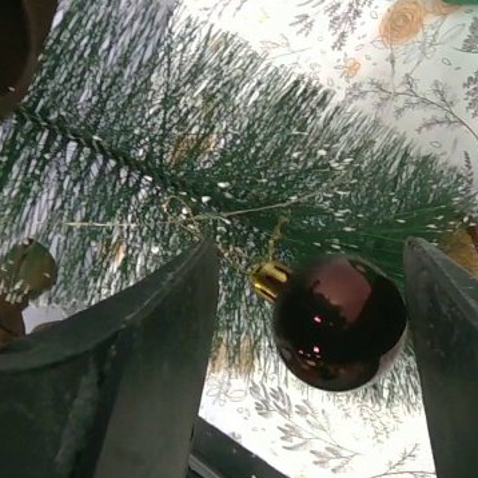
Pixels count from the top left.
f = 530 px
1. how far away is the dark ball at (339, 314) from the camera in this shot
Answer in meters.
0.150 meters
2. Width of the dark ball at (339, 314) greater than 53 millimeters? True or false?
False
